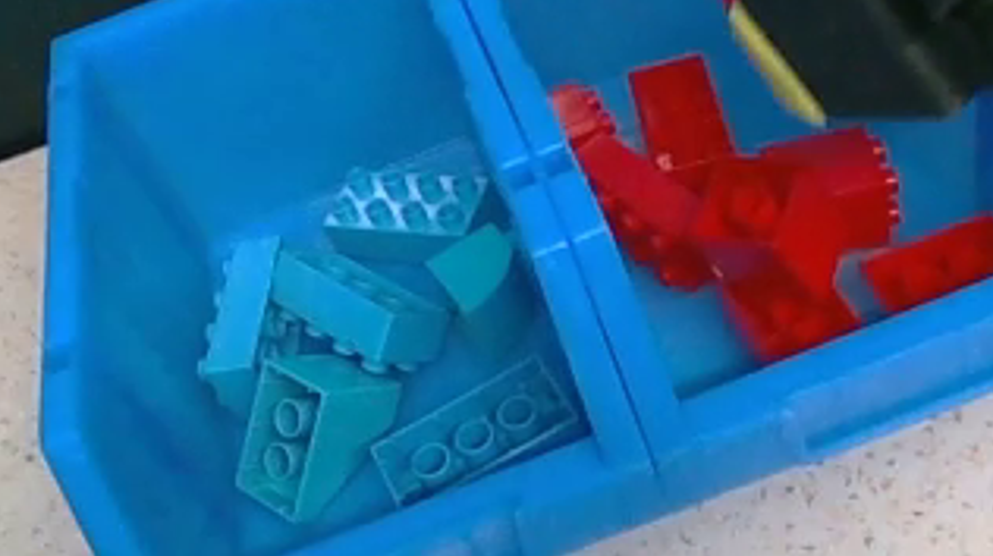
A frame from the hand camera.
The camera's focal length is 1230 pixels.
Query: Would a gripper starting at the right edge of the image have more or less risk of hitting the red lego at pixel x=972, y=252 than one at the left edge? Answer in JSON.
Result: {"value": "more"}
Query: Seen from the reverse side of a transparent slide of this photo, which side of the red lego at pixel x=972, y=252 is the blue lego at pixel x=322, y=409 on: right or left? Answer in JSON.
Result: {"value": "right"}
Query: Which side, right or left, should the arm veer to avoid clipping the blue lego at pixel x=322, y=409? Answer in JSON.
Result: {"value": "right"}
